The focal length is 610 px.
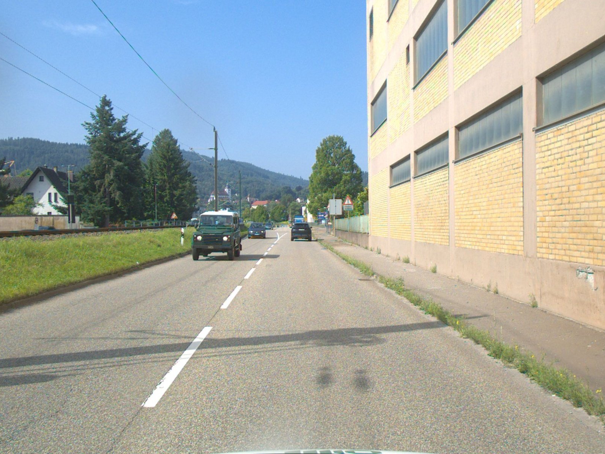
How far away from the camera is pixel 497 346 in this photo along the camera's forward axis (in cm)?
719

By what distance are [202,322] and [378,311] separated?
3.16 metres

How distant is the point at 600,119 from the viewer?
836 centimetres

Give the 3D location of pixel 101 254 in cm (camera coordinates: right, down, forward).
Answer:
(-633, 83, 1918)

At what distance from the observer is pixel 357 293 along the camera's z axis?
13626 mm

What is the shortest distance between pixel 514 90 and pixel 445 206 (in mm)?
5635

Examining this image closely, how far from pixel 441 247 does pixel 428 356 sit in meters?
10.6

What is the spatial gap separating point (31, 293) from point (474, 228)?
9.61 m

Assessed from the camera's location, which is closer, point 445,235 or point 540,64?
point 540,64

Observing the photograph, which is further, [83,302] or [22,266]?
[22,266]

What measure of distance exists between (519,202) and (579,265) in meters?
2.50

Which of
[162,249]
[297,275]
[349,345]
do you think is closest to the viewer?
[349,345]

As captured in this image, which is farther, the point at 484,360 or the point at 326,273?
the point at 326,273

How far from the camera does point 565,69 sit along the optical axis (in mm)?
9503

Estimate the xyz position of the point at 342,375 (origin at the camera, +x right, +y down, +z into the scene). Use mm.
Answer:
(407, 1455, 6286)

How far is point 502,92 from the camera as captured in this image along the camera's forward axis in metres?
12.2

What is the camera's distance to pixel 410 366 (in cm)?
675

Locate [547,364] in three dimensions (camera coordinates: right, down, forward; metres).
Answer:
(2.54, 1.35, 6.33)

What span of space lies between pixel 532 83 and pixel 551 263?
9.96 feet

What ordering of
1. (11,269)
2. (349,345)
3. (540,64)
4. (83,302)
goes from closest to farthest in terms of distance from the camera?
(349,345), (540,64), (83,302), (11,269)

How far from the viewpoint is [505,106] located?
12.4 metres

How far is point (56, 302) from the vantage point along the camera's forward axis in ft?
39.1

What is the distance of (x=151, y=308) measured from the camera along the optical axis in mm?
11032
